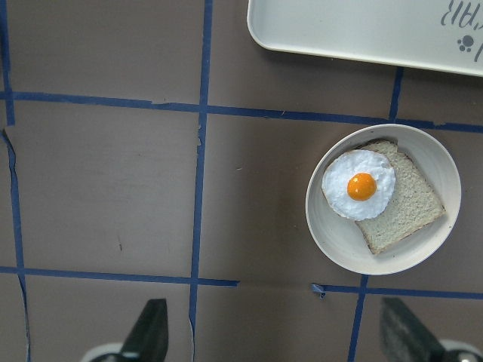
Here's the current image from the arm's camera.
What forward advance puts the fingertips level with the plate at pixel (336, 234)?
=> 0.311 m
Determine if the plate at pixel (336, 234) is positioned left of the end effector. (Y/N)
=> N
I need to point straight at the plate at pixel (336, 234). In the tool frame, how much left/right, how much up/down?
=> 0.113 m right and 0.046 m down
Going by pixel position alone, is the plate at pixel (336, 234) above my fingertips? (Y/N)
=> Y
